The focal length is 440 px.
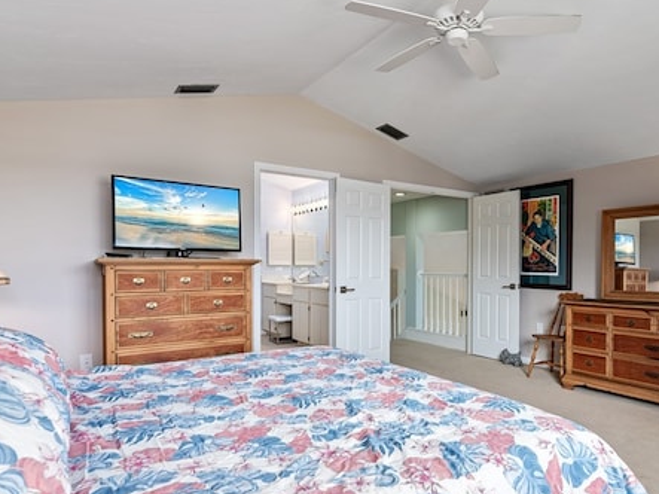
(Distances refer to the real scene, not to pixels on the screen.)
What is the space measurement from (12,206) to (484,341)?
15.7 feet

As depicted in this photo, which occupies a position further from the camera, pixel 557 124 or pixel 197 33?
pixel 557 124

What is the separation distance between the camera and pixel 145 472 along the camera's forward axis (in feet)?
3.60

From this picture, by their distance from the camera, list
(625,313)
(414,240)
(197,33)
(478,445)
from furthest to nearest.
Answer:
(414,240) > (625,313) > (197,33) > (478,445)

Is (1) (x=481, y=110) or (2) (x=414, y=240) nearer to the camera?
(1) (x=481, y=110)

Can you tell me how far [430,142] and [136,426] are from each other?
4.10m

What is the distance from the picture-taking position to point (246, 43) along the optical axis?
302 centimetres

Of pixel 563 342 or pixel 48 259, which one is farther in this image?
pixel 563 342

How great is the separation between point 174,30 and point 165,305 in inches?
70.3

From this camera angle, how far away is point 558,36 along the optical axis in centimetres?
281

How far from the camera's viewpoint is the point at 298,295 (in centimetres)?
625

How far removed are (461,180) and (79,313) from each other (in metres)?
4.27

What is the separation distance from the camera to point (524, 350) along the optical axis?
15.9ft

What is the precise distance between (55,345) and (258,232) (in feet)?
5.93

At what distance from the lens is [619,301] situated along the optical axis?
12.7 feet

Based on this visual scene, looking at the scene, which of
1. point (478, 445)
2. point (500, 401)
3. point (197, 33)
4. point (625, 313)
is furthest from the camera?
point (625, 313)

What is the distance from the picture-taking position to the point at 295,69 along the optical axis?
3.68 meters

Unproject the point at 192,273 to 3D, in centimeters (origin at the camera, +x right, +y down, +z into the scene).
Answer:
(-99, 20, 341)

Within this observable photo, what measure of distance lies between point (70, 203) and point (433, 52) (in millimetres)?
2944

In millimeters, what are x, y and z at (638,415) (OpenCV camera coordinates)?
(2352, 1282, 3026)

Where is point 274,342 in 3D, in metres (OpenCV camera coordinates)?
(-0.76, 1.40, 6.44)

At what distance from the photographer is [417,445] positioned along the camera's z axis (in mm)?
1146

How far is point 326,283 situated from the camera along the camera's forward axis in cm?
629
